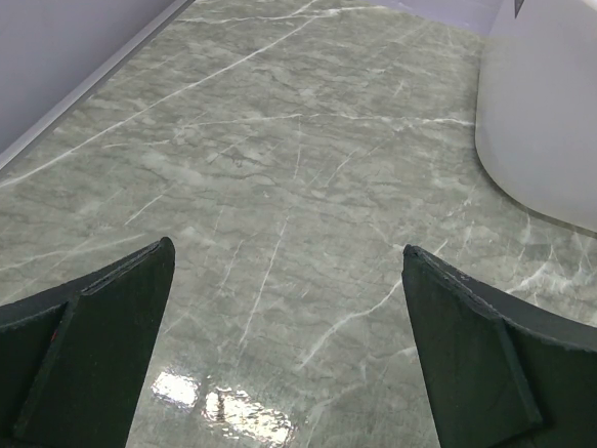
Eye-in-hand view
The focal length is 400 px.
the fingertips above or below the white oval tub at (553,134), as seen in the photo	Below
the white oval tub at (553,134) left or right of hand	Right
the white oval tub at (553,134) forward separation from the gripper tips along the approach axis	10.4 cm
